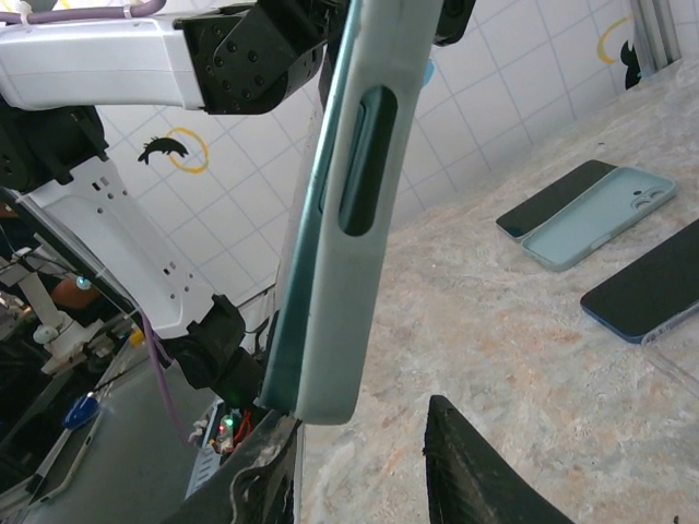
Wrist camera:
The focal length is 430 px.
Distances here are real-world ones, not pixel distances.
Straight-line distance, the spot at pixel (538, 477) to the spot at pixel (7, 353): 333.8 cm.
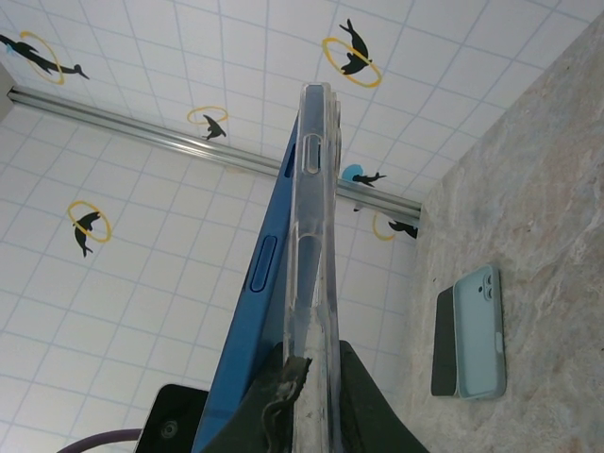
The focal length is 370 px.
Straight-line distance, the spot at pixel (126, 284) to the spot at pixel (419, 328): 55.5 cm.
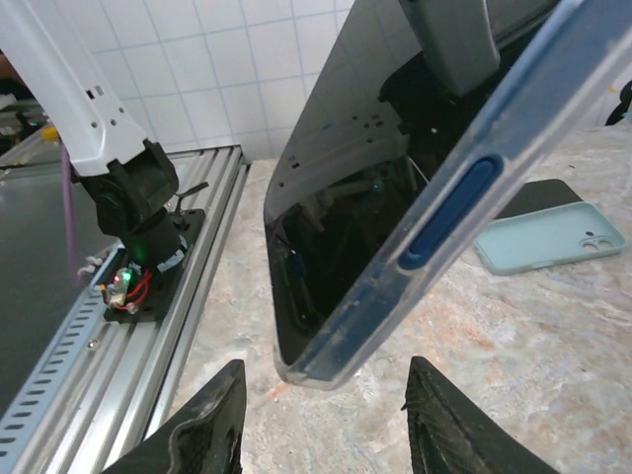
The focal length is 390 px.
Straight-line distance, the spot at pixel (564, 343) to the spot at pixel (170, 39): 67.4 cm.
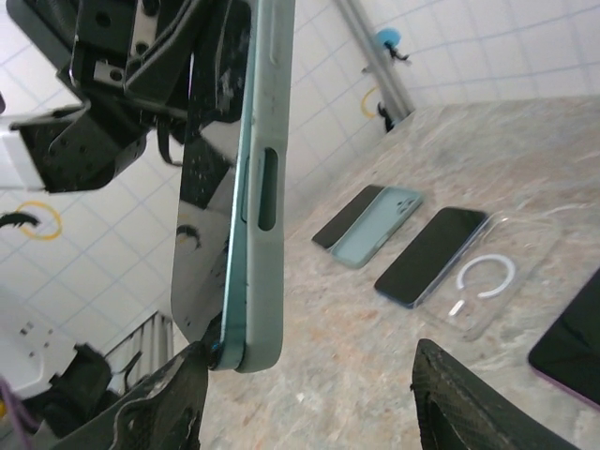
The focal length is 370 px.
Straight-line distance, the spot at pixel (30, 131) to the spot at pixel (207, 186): 22.0 cm.
